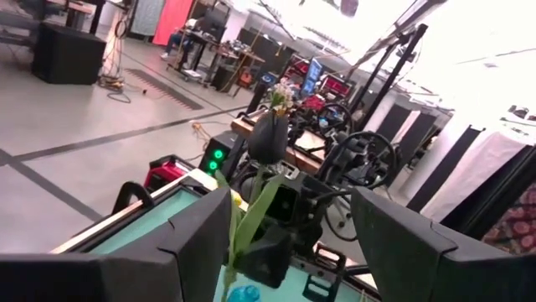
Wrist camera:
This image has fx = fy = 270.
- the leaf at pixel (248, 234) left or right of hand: left
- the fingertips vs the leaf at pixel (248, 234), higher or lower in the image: higher
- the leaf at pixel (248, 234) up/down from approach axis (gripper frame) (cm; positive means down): 11
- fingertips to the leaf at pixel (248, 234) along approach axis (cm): 13
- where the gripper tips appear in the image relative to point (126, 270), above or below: above
